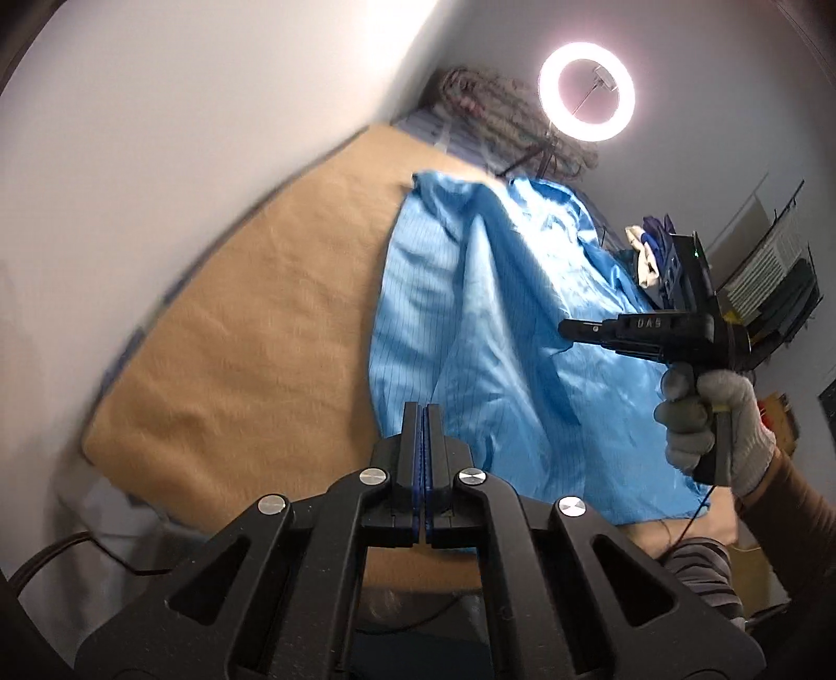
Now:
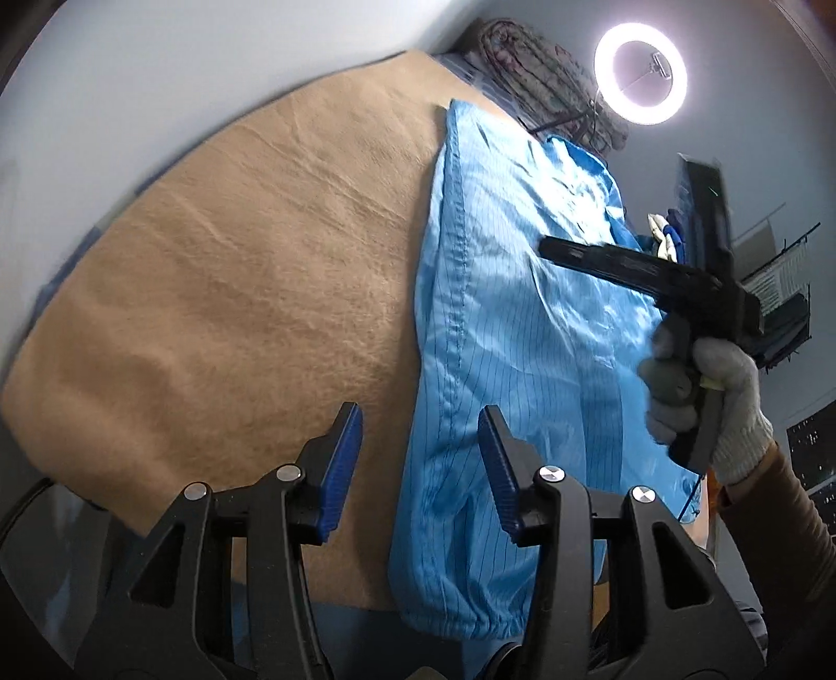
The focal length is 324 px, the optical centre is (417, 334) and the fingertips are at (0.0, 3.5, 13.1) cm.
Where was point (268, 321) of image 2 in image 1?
[264, 385]
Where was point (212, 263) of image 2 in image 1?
[225, 349]
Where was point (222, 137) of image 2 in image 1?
[217, 258]
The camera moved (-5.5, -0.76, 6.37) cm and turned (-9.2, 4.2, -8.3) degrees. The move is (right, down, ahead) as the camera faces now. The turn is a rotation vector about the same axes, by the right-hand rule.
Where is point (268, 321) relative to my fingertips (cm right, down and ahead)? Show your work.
In image 1: (264, 385)
Lens distortion: too large to triangulate
Depth ≈ 13.1 cm
Right of the camera ≈ -6.5 cm
Down from the camera ≈ -0.6 cm
From the fingertips = (right, down, depth) − fingertips = (-6.5, -0.6, 13.1) − (0.0, 3.5, 13.1) = (-6.5, -4.1, 0.0) cm
Would the fingertips close on that exact spot? no
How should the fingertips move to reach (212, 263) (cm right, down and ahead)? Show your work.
In image 1: (225, 349)
Lens distortion: too large to triangulate
Depth ≈ 12.4 cm
Right of the camera ≈ -9.4 cm
Down from the camera ≈ -3.3 cm
From the fingertips = (right, down, depth) − fingertips = (-9.4, -3.3, 12.4) − (0.0, 3.5, 13.1) = (-9.4, -6.8, -0.7) cm
Would the fingertips close on that exact spot? no
